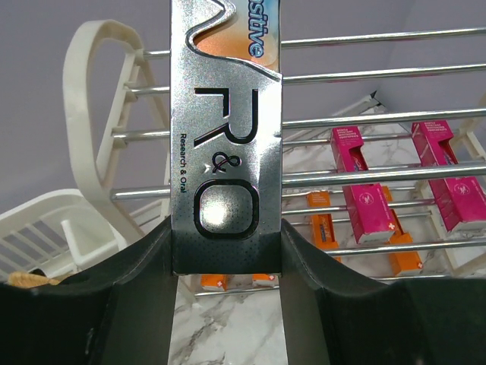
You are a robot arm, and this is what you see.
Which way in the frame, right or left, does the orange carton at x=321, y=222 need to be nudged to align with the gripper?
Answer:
Left.
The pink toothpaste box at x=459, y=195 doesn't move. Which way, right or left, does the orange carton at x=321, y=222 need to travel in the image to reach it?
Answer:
Right.
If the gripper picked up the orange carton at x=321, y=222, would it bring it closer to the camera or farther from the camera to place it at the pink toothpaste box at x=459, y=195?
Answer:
Closer.
